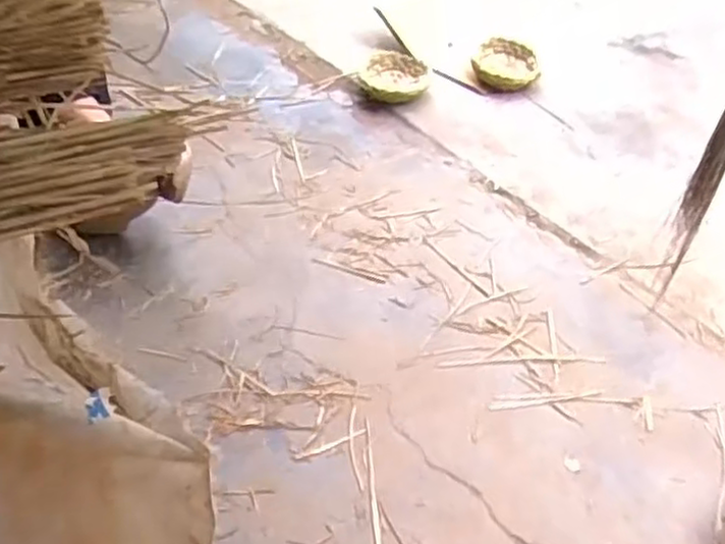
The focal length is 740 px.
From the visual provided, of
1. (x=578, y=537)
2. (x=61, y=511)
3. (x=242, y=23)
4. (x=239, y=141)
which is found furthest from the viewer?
(x=242, y=23)

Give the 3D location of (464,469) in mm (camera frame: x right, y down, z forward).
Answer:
(149, 287, 1072)

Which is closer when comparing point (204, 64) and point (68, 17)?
point (68, 17)

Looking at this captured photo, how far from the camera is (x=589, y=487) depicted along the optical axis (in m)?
1.07

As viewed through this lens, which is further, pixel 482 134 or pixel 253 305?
pixel 482 134

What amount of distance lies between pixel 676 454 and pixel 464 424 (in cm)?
33.2

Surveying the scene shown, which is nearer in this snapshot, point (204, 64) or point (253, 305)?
point (253, 305)

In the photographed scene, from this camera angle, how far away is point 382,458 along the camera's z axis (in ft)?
3.53

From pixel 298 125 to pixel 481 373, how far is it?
795 millimetres

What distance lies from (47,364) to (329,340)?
63.4cm

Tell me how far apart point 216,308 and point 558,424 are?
594 mm

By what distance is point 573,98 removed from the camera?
204.0 cm

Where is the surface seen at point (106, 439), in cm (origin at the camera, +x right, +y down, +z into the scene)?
(-18.6, 12.1, 53.6)

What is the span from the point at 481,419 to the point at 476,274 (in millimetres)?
338

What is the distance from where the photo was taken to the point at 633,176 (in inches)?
64.10

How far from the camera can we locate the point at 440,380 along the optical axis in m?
1.19

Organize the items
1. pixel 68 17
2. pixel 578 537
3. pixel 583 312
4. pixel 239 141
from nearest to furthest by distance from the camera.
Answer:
pixel 68 17, pixel 578 537, pixel 583 312, pixel 239 141

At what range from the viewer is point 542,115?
1.84 m

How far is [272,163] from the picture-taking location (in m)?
1.61

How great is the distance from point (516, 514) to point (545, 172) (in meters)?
0.88

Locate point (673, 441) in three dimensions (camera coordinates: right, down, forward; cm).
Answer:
(48.9, 26.6, 115.5)

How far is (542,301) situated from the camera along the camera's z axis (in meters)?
1.34

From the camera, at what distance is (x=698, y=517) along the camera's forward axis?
1.04 m
